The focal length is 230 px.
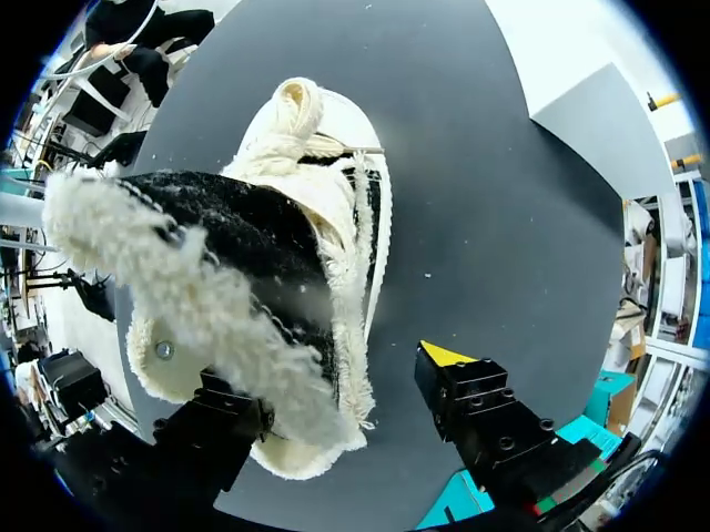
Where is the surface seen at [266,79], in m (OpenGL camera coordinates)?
(-0.079, 0.165, -0.150)

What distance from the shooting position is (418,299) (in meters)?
0.162

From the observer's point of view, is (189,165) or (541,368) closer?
(189,165)

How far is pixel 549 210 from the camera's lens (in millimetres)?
171

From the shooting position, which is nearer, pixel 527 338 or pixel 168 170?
pixel 168 170

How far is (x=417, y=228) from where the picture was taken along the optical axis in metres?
0.161

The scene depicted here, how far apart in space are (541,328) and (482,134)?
19.4 cm

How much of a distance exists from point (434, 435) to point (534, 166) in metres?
0.276

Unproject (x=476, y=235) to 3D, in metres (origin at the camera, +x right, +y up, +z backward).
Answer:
(0.093, 0.022, -0.165)

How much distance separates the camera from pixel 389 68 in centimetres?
15.7

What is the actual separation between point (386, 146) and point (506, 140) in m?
0.124

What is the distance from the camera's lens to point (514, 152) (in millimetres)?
167

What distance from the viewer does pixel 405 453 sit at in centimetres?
16.4

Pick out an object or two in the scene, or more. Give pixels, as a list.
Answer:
- shoe (276,245)

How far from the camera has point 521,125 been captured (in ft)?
0.549

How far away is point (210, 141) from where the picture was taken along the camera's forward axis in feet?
0.484

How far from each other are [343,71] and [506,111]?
6.55 inches
